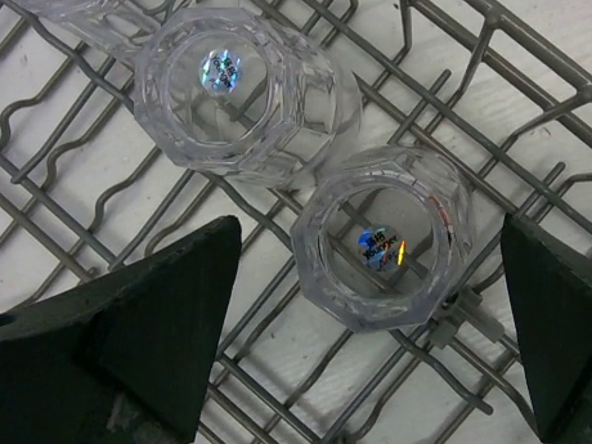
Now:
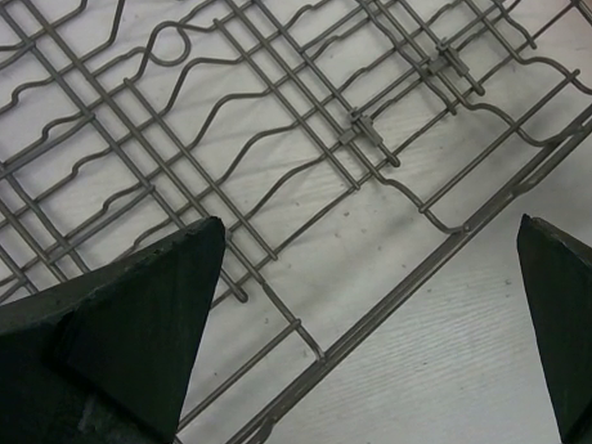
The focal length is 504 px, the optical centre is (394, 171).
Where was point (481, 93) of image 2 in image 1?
hidden
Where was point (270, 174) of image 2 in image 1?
out of view
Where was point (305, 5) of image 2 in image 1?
hidden
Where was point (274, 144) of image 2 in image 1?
out of view
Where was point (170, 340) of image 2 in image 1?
on the gripper
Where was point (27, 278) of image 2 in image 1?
out of view
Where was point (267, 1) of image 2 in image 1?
hidden
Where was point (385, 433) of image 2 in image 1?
out of view
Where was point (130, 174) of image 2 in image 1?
out of view
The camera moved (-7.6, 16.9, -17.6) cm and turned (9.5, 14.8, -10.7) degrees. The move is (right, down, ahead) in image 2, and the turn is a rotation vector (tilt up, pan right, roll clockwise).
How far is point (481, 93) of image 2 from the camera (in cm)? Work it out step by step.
Match in image 1: hidden, so can't triangulate
Depth: about 36.4 cm
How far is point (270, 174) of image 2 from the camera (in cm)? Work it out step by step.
Match in image 1: out of view, so can't triangulate
Depth: about 32.8 cm
